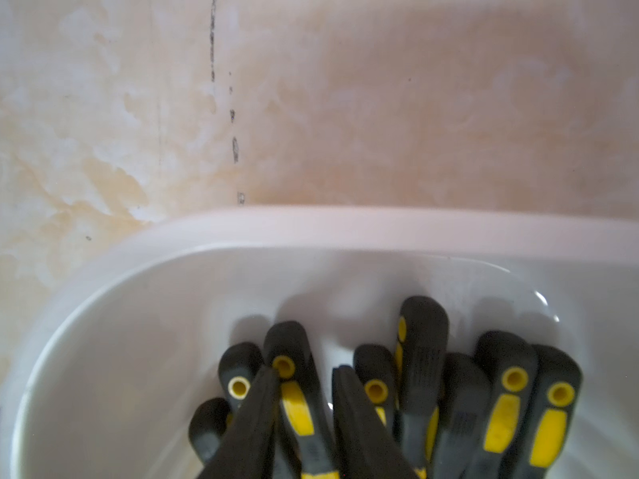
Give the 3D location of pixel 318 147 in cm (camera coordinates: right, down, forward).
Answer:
(0.0, -3.2, 10.1)

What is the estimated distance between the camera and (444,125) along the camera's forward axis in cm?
10.0

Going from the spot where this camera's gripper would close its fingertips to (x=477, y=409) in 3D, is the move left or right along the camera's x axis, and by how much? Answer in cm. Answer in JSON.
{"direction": "right", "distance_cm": 5.6}

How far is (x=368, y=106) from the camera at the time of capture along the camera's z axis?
0.326 ft

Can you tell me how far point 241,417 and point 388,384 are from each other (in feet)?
0.155

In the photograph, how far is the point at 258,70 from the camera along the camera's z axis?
98 millimetres

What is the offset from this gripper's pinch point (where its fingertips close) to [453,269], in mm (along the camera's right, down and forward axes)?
(55, -39, 8)

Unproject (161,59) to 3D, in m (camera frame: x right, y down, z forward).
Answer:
(-0.060, -0.064, 0.097)

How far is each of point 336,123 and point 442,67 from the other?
4.1 cm

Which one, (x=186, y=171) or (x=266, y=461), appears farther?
(x=186, y=171)

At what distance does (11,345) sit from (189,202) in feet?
0.348

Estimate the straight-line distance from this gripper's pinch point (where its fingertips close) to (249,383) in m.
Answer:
0.019

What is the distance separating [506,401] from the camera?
0.297 feet

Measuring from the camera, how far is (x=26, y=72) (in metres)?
0.098

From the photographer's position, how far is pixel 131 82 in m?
0.098

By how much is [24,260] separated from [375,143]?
15.5 centimetres

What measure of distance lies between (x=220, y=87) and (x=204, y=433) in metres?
0.119

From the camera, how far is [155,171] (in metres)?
0.103

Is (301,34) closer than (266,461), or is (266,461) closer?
(266,461)

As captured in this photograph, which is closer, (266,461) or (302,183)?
(266,461)

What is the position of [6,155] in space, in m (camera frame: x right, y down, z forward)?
(-0.130, -0.032, 0.102)

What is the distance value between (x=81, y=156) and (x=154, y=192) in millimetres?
33

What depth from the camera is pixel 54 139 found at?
0.331ft

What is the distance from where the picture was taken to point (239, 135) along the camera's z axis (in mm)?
101
